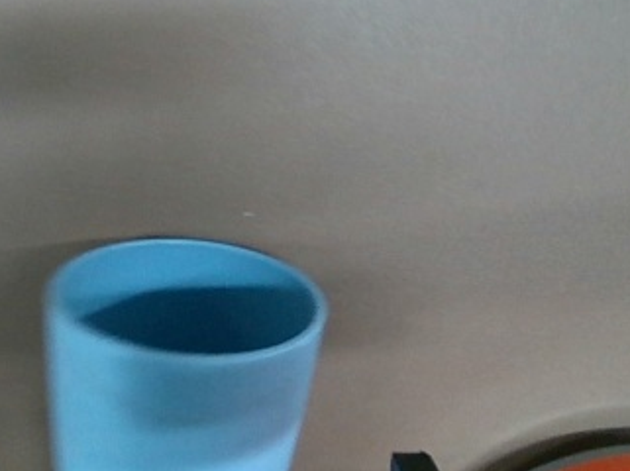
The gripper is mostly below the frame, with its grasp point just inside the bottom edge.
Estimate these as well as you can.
Query: Need the vertical delta between the gripper's pointing axis and the small light-blue cup in tool coordinates. Measure in centimetres. Answer in JSON. Use signs: + is down.
Result: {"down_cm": -0.4}
Query: how much further does the gripper need to advance to be level with the small light-blue cup
Measure in centimetres. Answer in JSON.
Result: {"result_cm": 3.1}
